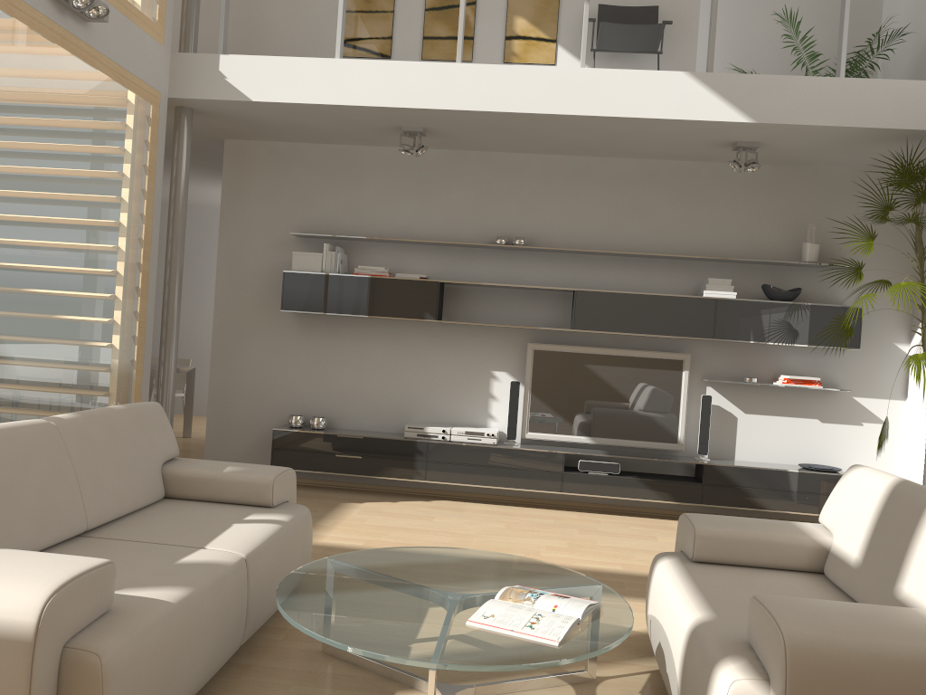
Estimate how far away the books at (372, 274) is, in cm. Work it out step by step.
Edge pixels: (352, 273), (391, 274)
True size ≈ 29.5 cm
Size in the image = √((391 − 352)² + (274 − 273)²) = 39 px
Focal length ≈ 800 px
Depth = focal length × true size / size in the image = 800 × 29.5 / 39 = 605.1 cm
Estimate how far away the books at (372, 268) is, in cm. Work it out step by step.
Edge pixels: (355, 268), (389, 269)
True size ≈ 25.7 cm
Size in the image = √((389 − 355)² + (269 − 268)²) = 34 px
Depth = focal length × true size / size in the image = 800 × 25.7 / 34 = 604.7 cm
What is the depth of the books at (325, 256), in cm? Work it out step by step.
Edge pixels: (326, 242), (324, 272)
True size ≈ 22.9 cm
Size in the image = √((326 − 324)² + (272 − 242)²) = 30 px
Depth = focal length × true size / size in the image = 800 × 22.9 / 30 = 610.7 cm
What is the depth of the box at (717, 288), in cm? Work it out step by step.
Edge pixels: (704, 286), (733, 288)
True size ≈ 21.9 cm
Size in the image = √((733 − 704)² + (288 − 286)²) = 29 px
Depth = focal length × true size / size in the image = 800 × 21.9 / 29 = 604.1 cm
